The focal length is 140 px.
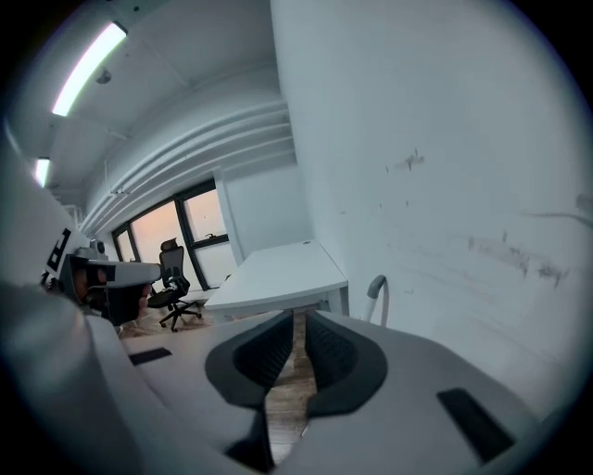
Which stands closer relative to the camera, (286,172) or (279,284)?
(279,284)

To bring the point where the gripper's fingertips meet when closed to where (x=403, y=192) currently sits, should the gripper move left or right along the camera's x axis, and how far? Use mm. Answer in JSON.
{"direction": "right", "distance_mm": 142}

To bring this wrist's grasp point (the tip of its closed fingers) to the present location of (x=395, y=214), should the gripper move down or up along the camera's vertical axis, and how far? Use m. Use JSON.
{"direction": "up", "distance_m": 0.089}

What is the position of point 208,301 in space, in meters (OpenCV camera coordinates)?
(-0.402, 0.279, 0.543)

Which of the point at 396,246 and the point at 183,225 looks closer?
the point at 396,246

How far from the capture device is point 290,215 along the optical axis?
1699 mm

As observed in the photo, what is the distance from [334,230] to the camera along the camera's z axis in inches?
21.92

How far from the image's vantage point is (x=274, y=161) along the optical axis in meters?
1.570

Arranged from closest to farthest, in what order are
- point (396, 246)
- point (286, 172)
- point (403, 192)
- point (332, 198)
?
point (403, 192) → point (396, 246) → point (332, 198) → point (286, 172)

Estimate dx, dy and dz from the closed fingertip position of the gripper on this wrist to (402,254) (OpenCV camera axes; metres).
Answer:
(0.159, -0.031, 0.069)

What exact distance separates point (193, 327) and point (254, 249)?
1.322m

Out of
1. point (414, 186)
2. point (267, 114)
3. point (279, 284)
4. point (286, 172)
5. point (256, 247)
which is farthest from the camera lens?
point (256, 247)

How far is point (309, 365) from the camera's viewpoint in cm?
81.9

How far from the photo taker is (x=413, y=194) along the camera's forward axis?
133 millimetres

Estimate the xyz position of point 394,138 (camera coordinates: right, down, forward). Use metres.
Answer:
(0.121, -0.127, 0.133)

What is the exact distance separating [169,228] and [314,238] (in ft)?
8.133

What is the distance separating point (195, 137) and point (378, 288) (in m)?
1.809

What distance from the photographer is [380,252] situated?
240 mm

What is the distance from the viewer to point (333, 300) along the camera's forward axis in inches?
20.48

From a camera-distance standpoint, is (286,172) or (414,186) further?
(286,172)

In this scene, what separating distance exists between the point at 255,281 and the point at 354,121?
2.308 feet

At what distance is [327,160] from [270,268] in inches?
24.67

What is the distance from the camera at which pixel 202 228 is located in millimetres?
1982

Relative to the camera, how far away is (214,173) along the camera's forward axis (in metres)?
1.547

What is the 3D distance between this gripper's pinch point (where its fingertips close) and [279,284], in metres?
0.506

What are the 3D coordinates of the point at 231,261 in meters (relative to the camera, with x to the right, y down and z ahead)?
(-1.044, 0.339, 2.065)

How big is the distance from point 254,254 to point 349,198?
1.025 metres
